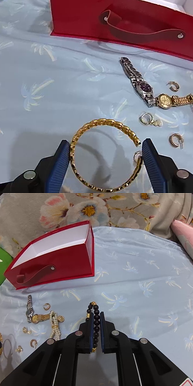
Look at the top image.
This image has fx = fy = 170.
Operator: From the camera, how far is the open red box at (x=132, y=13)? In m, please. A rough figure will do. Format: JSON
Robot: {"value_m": 0.23}
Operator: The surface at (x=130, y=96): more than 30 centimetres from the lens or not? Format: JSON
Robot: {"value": false}
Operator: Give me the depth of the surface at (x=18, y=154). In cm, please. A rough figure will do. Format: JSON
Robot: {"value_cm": 15}
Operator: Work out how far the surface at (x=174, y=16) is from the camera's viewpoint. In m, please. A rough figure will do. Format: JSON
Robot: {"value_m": 0.22}
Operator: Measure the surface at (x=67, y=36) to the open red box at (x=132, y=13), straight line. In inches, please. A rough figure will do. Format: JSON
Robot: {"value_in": 5}
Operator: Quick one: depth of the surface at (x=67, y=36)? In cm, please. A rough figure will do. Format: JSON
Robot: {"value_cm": 28}
